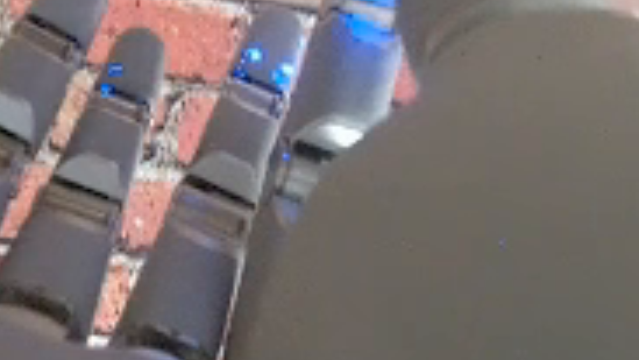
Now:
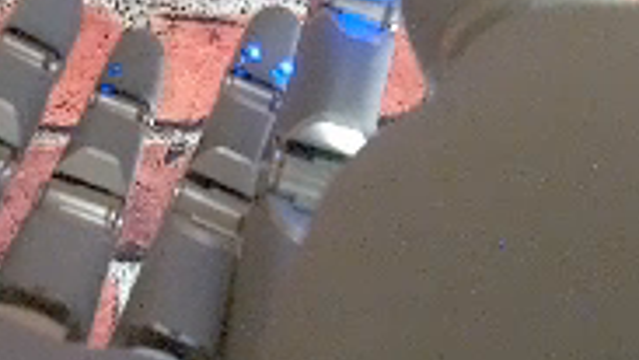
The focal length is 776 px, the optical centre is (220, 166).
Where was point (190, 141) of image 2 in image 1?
hidden
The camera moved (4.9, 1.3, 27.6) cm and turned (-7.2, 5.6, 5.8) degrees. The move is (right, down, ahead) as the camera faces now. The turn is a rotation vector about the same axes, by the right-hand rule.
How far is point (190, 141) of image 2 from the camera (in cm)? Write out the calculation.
In image 1: hidden, so can't triangulate
Depth by eye ≈ 43.0 cm
